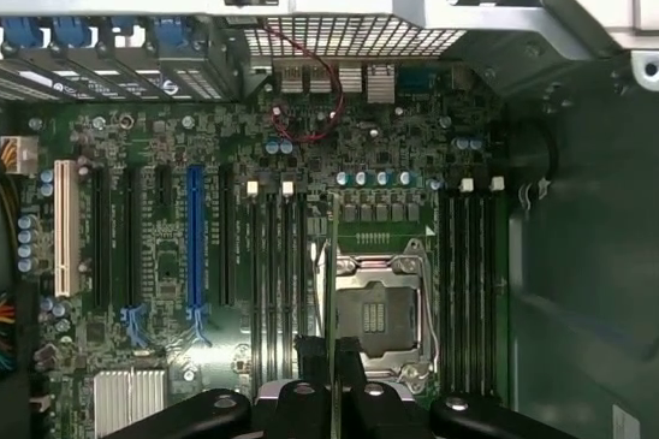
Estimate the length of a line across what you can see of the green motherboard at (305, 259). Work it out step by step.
Real size ≈ 30.8 cm
Endpoints: (38, 282), (505, 243)
Size in pixels = √((505 - 38)² + (282 - 243)²) = 469 px
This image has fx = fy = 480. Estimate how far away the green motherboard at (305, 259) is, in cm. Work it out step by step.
Depth = focal length · real size / size in pixels = 480 · 30.8 / 469 = 31.5 cm
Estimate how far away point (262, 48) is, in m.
0.265
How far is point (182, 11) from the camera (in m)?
0.163
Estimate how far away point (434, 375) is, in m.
0.312
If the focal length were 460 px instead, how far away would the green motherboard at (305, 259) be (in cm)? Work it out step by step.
Depth = focal length · real size / size in pixels = 460 · 30.8 / 469 = 30.2 cm
